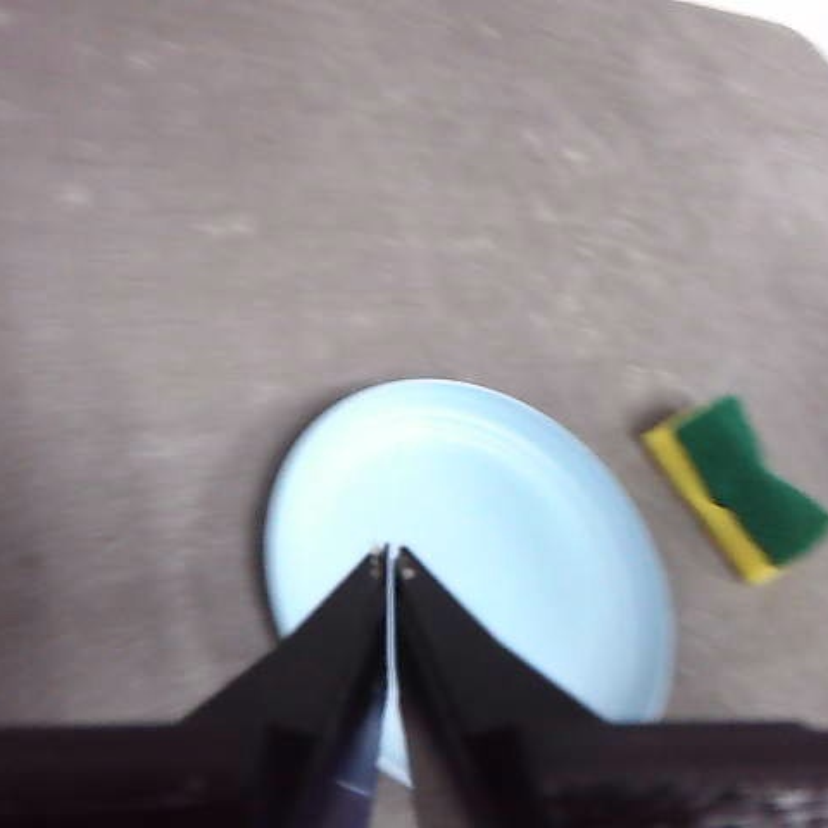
To center on the plate at [499, 537], the arm must translate right.
The forward offset of the plate at [499, 537] from the gripper's fingertips along the approach axis is 0.23 metres.
Measured from the fingertips, the sponge at [740, 485] is 0.38 metres away.
